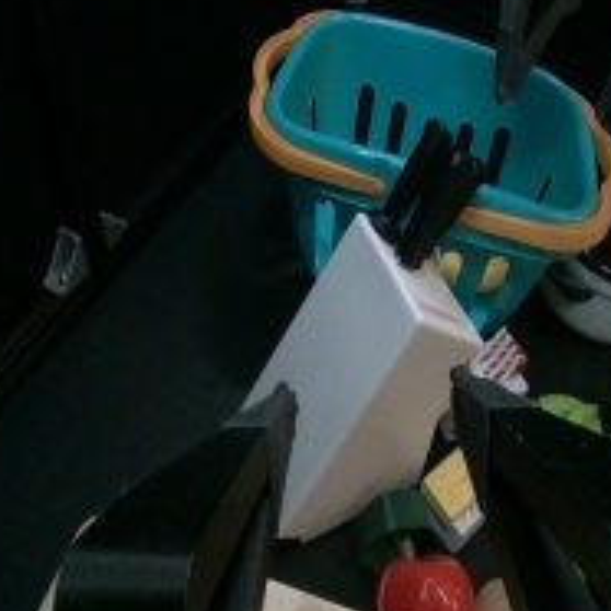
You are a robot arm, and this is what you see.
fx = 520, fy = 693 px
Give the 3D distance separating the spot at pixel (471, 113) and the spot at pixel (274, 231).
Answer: They're about 194 mm apart.
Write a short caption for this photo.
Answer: A robot gripper's view of a white knife block in front of a teal basket on a dark surface.
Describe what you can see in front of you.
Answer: A white knife block with black handles stands between your dark gripper fingers, with a teal basket with an orange handle behind it. Near the bottom are a shiny red item with a stem, a dark green object and a yellow piece, with something light green off to the right. The surface and surroundings are dark.
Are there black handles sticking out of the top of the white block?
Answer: Yes, there are.
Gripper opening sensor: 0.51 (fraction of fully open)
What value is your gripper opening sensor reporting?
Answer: 0.51 of fully open
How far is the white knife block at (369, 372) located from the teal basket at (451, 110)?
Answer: I get 268 mm.
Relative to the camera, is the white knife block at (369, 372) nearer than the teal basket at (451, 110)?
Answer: Yes
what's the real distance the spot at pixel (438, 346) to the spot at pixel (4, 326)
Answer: Estimated: 287 mm.
